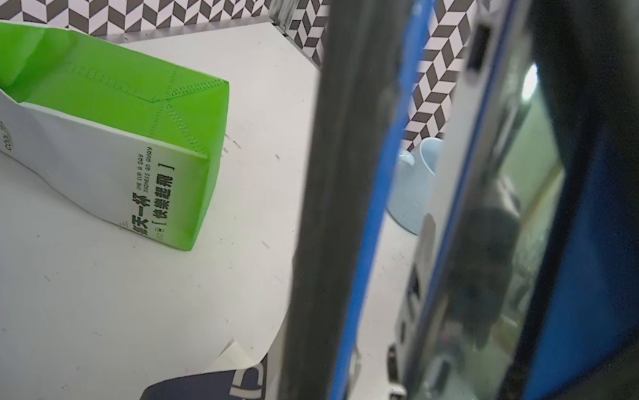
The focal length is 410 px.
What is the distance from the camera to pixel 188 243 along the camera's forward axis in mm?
384

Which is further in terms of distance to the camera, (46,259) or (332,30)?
(46,259)

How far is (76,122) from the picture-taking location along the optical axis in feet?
0.990

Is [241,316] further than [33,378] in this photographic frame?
Yes

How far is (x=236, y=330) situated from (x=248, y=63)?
1.419 feet

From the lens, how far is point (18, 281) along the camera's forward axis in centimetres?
31.2

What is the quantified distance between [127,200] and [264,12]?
50.2 cm

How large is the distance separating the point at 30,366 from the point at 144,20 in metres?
0.433

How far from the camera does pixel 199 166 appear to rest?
320 mm

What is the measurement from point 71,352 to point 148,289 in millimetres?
75

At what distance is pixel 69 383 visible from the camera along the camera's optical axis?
286 mm

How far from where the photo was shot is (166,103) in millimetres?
336

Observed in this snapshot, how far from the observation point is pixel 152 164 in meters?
0.322

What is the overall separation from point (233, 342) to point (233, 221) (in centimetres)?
12.9

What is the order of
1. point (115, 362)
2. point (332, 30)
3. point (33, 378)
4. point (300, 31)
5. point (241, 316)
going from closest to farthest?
point (332, 30)
point (33, 378)
point (115, 362)
point (241, 316)
point (300, 31)

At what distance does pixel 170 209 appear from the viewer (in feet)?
1.161

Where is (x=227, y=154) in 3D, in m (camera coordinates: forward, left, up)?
(0.514, 0.115, 0.052)

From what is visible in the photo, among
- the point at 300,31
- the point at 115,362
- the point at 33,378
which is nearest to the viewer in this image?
the point at 33,378

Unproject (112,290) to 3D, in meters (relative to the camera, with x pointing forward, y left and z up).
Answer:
(0.340, 0.177, -0.074)

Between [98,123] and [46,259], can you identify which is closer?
[98,123]

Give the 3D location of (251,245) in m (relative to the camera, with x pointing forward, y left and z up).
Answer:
(0.435, 0.072, -0.047)

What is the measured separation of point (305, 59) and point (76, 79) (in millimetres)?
483

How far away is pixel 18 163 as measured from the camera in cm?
37.5
